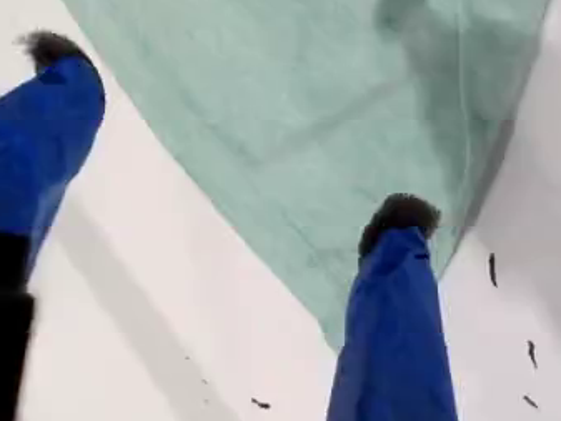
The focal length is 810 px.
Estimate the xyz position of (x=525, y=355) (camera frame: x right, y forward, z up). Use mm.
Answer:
(76, 244, -45)

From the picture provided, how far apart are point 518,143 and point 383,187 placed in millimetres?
54

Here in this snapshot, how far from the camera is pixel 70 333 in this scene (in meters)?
0.43

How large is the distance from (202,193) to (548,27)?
164mm

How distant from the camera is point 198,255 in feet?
1.14

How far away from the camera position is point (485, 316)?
25.0 centimetres

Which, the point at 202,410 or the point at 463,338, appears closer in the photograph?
the point at 463,338

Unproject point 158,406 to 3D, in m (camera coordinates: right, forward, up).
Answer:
(-0.058, 0.392, -0.094)

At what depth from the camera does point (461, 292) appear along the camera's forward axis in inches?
10.00

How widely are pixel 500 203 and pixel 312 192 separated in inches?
3.04

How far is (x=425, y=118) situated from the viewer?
0.25m

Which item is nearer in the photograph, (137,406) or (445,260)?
(445,260)

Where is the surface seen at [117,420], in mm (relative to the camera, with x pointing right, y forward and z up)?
(-82, 417, -106)

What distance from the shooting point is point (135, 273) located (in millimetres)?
378

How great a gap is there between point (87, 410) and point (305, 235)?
19.6cm

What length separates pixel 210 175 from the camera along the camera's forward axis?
0.33 meters

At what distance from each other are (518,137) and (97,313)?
247mm

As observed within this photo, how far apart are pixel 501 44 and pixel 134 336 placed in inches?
9.32

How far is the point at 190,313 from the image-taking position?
0.36 metres

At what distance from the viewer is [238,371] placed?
1.142 feet

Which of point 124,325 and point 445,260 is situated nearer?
point 445,260
